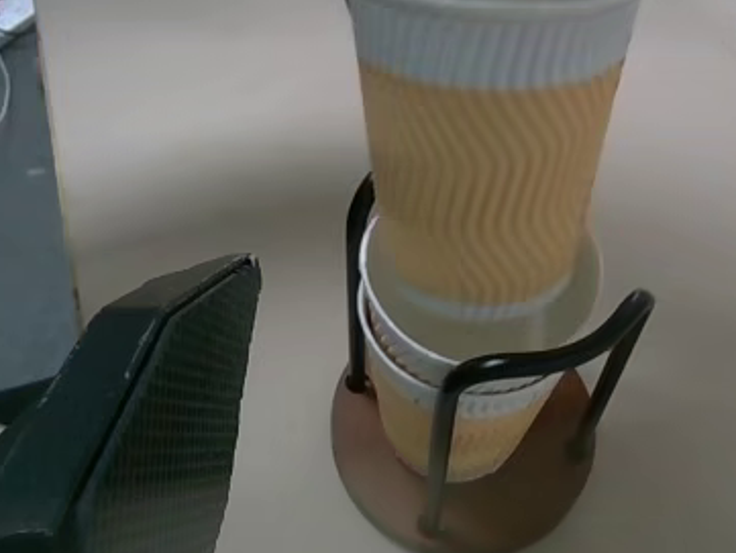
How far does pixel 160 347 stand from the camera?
75 millimetres

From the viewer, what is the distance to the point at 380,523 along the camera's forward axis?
29.2 centimetres

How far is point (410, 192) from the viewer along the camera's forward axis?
0.184m

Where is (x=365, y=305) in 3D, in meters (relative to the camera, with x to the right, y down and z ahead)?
(0.000, 0.008, 0.233)

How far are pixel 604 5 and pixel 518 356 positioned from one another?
0.091 m

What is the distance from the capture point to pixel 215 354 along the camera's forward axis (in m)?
0.089

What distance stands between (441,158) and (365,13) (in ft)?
0.112

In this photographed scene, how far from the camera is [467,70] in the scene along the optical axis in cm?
15.3

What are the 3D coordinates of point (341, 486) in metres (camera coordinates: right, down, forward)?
(-0.009, 0.076, 0.303)

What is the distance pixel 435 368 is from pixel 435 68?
92 millimetres

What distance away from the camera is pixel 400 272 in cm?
20.9

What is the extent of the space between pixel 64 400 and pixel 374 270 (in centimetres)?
15.1

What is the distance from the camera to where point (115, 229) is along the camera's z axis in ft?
1.230

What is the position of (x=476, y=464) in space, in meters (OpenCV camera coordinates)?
(0.037, 0.062, 0.273)

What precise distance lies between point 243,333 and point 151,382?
0.091 feet

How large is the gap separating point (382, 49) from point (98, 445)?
113 mm

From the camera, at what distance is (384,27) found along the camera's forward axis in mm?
155

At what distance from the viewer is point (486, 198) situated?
6.96 inches
